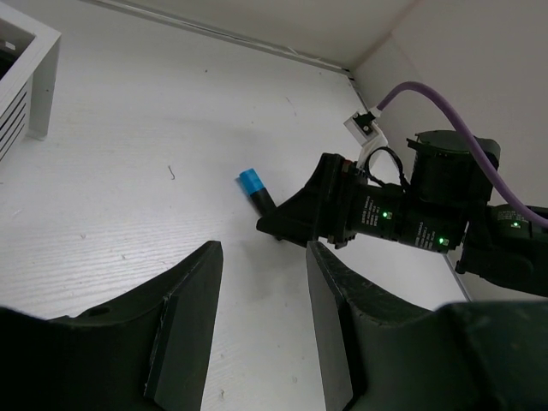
**How far back from the lens is the point at x=41, y=254 (m)? Leave out the unit.**
0.285

**Depth check: is the point at x=291, y=317 in front of the point at x=12, y=169 from the camera's point of view? Return a boolean.**
false

**Say which is more distant from the camera: the point at x=449, y=195 or the marker.**
marker

